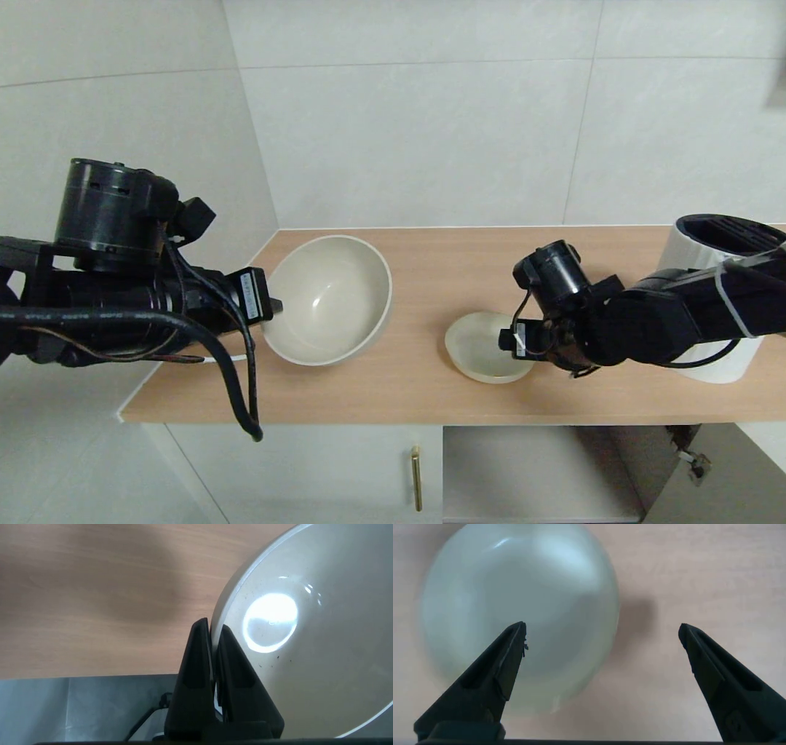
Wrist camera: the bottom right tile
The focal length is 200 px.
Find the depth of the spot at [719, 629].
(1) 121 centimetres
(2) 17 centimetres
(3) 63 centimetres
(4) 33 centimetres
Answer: 2
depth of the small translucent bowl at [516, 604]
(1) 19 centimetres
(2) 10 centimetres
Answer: 1
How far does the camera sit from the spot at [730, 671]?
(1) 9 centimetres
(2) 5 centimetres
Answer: 1
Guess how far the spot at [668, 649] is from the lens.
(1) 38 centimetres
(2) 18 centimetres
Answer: 2
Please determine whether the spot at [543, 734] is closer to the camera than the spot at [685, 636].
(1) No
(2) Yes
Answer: 1
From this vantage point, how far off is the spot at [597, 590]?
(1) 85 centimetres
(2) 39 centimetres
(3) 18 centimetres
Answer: 3
